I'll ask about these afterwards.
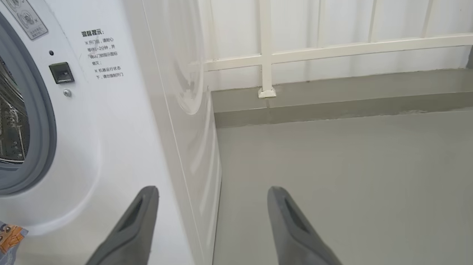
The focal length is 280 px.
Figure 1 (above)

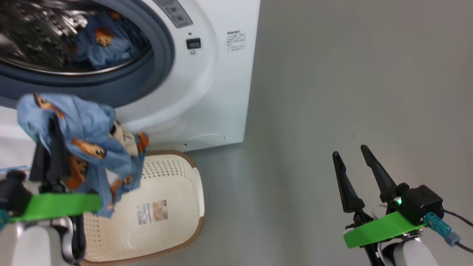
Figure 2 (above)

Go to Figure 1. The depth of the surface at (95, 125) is 12.0 inches.
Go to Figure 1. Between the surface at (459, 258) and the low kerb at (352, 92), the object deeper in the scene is the low kerb at (352, 92).
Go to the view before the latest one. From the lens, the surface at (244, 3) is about 39.0 inches away.
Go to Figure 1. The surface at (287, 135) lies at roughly 39.7 inches from the camera.
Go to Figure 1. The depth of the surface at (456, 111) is 40.3 inches.
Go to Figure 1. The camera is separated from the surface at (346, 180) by 30.4 inches.
